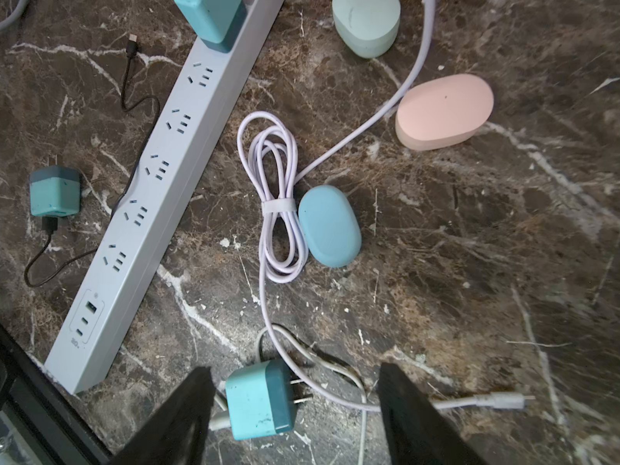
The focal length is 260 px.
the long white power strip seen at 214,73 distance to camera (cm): 22.3
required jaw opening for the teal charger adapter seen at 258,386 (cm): 4.7
